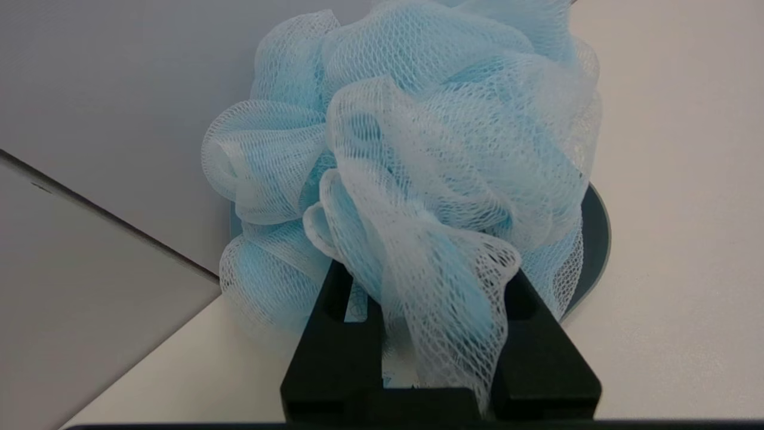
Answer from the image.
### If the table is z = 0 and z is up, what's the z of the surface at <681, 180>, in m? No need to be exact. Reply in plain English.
Its height is 0.00 meters.

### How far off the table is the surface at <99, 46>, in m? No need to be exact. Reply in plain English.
Its height is 0.14 meters.

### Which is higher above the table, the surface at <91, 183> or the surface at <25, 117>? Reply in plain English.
It's the surface at <25, 117>.

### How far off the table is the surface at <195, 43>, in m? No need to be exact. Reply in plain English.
It's 0.12 meters up.

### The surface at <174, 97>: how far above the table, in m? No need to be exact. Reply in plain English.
Its height is 0.11 meters.

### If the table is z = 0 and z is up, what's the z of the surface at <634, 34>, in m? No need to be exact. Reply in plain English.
Its height is 0.00 meters.

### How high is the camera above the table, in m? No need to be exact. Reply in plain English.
It's 0.19 meters up.

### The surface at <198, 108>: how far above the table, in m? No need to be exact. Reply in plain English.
It's 0.10 meters up.

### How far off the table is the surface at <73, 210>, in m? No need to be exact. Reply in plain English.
It's 0.10 meters up.

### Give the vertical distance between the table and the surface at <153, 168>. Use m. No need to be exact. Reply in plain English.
It's 0.09 meters up.

